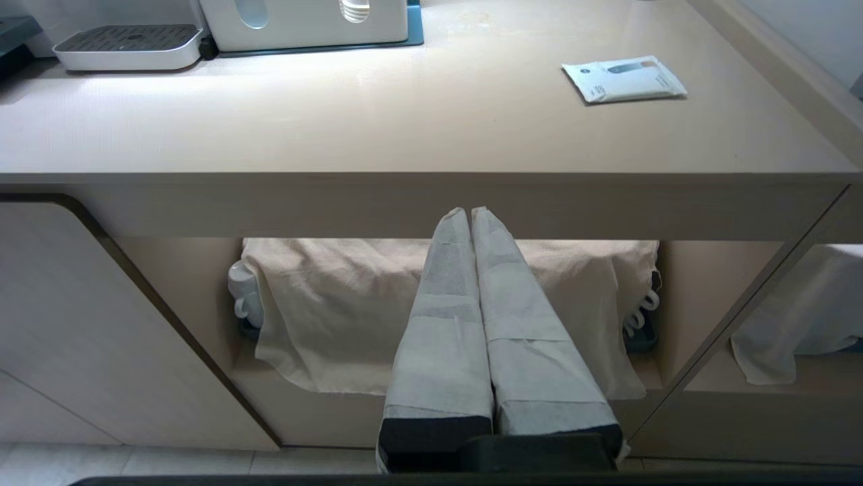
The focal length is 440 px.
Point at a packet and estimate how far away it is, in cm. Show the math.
Location: (624, 79)
Edges: (575, 83), (674, 75)
Size in the image = sqrt((674 - 575)**2 + (83 - 75)**2) = 99 px
True size ~ 12.0 cm
Depth = focal length * true size / size in the image = 440 * 12.0 / 99 = 53.3 cm
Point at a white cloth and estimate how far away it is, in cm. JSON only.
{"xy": [804, 321], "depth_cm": 73.2}
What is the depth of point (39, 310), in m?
0.655
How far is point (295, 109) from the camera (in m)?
0.516
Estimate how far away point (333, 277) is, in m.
0.762
